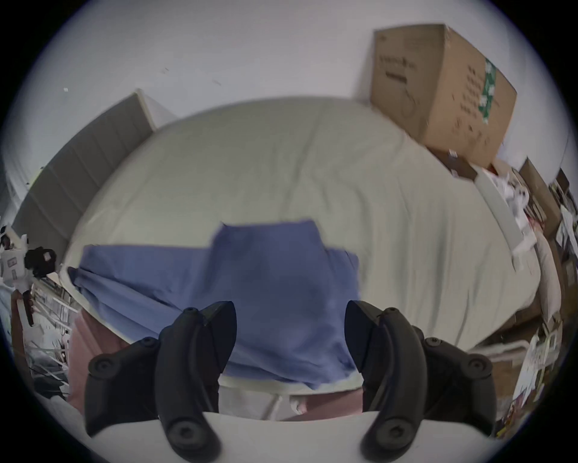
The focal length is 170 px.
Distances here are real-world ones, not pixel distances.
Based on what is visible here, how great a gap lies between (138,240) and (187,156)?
11.81 inches

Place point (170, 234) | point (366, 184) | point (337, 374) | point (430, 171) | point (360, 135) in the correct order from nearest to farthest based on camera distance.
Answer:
1. point (337, 374)
2. point (170, 234)
3. point (366, 184)
4. point (430, 171)
5. point (360, 135)

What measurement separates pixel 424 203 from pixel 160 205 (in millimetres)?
591

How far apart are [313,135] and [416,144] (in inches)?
15.08

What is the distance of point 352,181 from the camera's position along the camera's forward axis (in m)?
0.32

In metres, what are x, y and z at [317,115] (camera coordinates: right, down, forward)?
(0.108, -0.436, 0.545)

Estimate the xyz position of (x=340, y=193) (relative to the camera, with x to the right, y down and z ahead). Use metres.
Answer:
(0.095, -0.071, 0.304)

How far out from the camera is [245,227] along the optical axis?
267 millimetres

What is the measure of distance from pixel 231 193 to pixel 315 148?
0.24m

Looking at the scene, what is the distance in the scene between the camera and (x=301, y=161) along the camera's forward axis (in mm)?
366

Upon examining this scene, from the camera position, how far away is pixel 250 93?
2.604ft

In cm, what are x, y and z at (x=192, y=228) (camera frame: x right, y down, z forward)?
(-17.3, -0.6, 27.8)

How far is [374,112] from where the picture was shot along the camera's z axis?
62.2cm

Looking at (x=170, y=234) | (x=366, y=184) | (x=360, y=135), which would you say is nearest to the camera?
(x=170, y=234)

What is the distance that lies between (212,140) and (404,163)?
1.927ft

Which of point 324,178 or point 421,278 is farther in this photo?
point 324,178

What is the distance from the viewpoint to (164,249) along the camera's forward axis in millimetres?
255

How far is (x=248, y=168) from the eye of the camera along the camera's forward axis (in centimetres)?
36.1

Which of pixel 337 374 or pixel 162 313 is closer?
pixel 337 374

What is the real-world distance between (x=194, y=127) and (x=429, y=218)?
0.89 meters

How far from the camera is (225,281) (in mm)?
219

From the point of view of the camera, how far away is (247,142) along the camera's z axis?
440 mm

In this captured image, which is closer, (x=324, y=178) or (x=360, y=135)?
(x=324, y=178)
